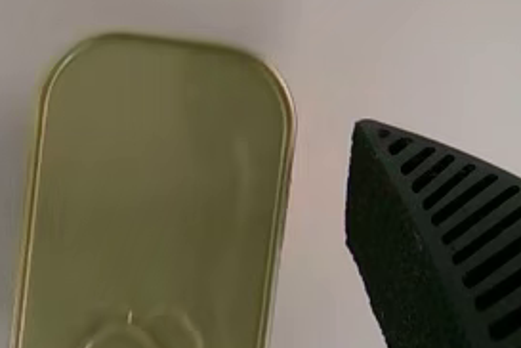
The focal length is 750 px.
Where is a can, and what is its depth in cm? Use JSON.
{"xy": [155, 262], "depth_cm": 20.5}
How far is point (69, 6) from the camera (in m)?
0.206
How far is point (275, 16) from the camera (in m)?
0.203
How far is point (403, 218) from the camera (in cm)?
10.8
